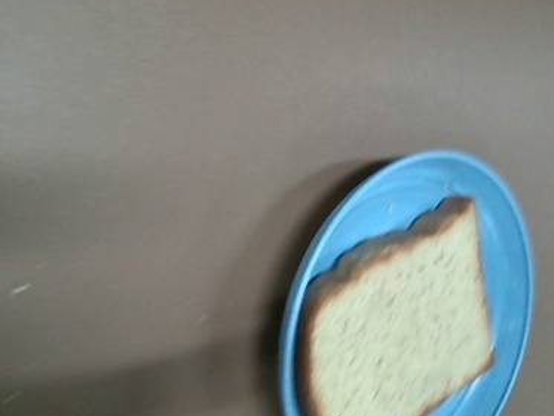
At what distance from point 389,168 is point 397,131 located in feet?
0.14

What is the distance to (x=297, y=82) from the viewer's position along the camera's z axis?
0.28 metres

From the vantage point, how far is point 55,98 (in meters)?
0.22

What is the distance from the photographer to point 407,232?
1.048 feet

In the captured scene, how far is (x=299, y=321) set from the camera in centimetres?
27.9

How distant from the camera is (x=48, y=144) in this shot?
220 mm

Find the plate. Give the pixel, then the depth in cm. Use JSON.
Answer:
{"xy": [511, 231], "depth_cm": 36.5}

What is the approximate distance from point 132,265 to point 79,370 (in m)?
0.05

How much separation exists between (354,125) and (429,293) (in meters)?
0.10

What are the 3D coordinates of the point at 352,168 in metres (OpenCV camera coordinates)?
(0.041, -0.021, 0.310)

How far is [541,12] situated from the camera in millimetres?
394

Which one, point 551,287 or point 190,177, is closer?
point 190,177

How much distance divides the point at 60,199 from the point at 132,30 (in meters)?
0.07

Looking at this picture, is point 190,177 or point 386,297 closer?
point 190,177

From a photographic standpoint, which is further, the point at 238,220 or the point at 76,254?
the point at 238,220

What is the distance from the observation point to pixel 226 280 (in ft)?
0.89

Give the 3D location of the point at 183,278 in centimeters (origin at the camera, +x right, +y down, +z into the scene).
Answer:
(-4.2, 3.2, 25.8)

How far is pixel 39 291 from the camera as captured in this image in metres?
0.22
